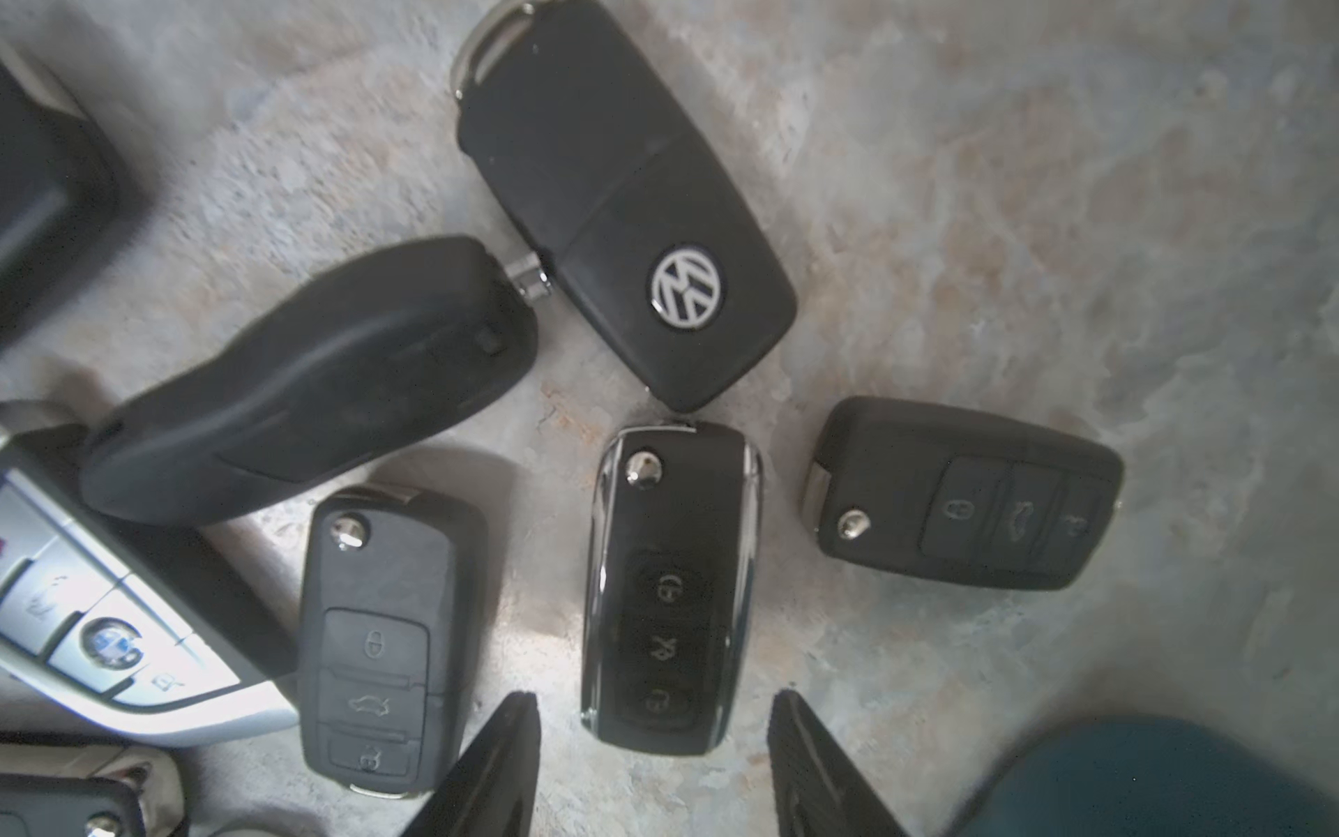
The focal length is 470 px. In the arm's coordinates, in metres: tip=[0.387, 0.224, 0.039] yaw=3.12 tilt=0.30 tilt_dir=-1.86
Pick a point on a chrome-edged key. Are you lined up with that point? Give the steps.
Chrome-edged key: at (669, 586)
Where the gripper would land: (650, 696)
Gap right in the image ≈ 0.003 m
Gap up in the image ≈ 0.024 m
Image right, in the arm's axes = (cos(yaw), sin(yaw)) = (cos(3.12), sin(3.12)) = (-1.000, 0.022)
Image up, in the arm's axes = (-sin(yaw), cos(yaw)) = (-0.022, -1.000)
Move = gap right · image right + gap up · image up = 0.003 · (-1.000, 0.022) + 0.024 · (-0.022, -1.000) = (-0.004, -0.024) m
New position = tip + move = (0.387, 0.224) + (-0.004, -0.024) = (0.383, 0.200) m
Distance to move = √((-0.004)² + (-0.024)²) = 0.024 m
Lined up (within 0.02 m)? 0.024 ≥ 0.02, so no
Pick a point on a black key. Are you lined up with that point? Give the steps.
Black key: at (381, 638)
Where the gripper would land: (650, 696)
Gap right in the image ≈ -0.054 m
Gap up in the image ≈ 0.014 m
Image right, in the arm's axes = (cos(yaw), sin(yaw)) = (cos(3.12), sin(3.12)) = (-1.000, 0.022)
Image up, in the arm's axes = (-sin(yaw), cos(yaw)) = (-0.022, -1.000)
Move = gap right · image right + gap up · image up = -0.054 · (-1.000, 0.022) + 0.014 · (-0.022, -1.000) = (0.054, -0.015) m
New position = tip + move = (0.387, 0.224) + (0.054, -0.015) = (0.441, 0.209) m
Distance to move = √(0.054² + (-0.015)²) = 0.056 m
Lined up (within 0.02 m)? 0.056 ≥ 0.02, so no
